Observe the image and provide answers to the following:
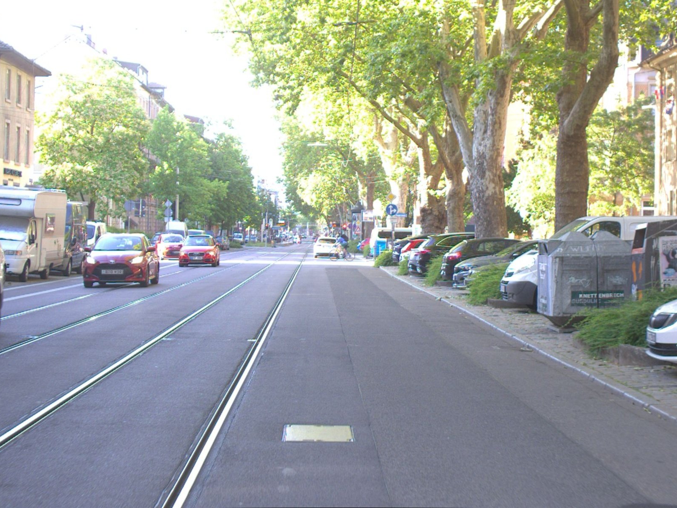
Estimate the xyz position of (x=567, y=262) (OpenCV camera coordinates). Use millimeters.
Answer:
(3683, 136, 23361)

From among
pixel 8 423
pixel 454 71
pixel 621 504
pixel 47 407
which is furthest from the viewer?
pixel 454 71

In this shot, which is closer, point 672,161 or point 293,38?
point 293,38

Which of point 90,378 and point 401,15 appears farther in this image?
point 401,15

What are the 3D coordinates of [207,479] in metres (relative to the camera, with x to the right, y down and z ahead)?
(-0.80, 1.37, 8.87)

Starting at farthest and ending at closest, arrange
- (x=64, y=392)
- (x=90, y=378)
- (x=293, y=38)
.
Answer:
1. (x=293, y=38)
2. (x=90, y=378)
3. (x=64, y=392)

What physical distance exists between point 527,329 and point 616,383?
8.29 metres

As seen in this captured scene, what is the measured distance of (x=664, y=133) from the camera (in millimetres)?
75815

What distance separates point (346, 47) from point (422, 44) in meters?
12.2

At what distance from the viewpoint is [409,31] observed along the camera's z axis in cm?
5311

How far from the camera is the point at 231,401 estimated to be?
12.9m

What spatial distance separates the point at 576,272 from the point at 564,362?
5012 mm

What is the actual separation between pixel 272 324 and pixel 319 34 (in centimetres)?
3746

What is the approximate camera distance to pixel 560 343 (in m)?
21.1

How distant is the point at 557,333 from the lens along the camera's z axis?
22.8m

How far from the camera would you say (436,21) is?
46.2 m

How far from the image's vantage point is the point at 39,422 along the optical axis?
11.4m

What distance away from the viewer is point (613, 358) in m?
18.5

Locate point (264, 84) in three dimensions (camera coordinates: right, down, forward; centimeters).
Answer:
(-300, -683, 5881)

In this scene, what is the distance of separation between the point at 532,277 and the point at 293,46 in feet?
103

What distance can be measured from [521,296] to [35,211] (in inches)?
817

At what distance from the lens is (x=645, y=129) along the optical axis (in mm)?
75666
